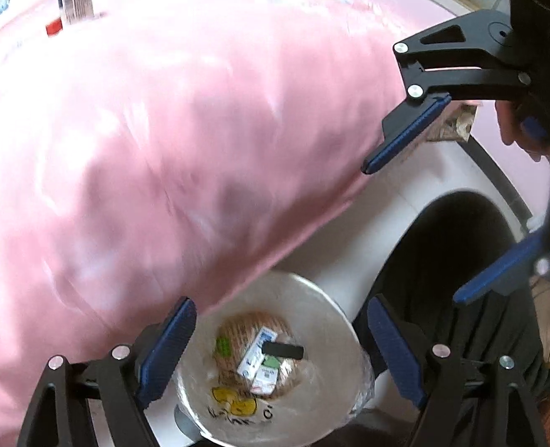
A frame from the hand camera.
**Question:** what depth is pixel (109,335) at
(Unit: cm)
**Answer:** 10.8 centimetres

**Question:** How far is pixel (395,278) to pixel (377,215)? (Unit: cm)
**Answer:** 48.0 centimetres

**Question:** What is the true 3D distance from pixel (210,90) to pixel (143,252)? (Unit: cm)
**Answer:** 8.8 centimetres

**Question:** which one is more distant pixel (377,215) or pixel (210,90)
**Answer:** pixel (377,215)

